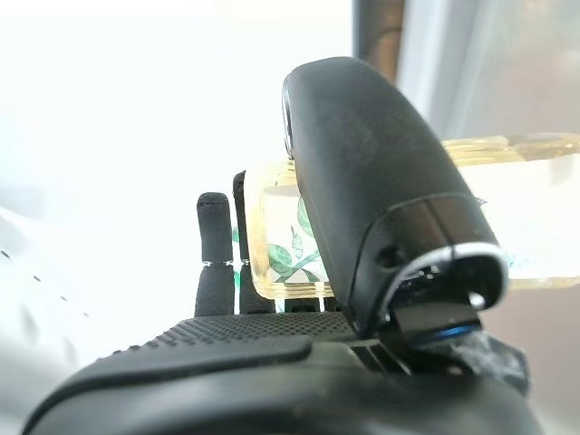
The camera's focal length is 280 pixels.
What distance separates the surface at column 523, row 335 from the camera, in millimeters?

436 mm or so.

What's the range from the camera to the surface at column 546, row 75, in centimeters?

Somewhere near 21.7 cm.

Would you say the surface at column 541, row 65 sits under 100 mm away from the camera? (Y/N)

N

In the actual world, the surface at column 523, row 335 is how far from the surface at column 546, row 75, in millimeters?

Looks like 412 mm.

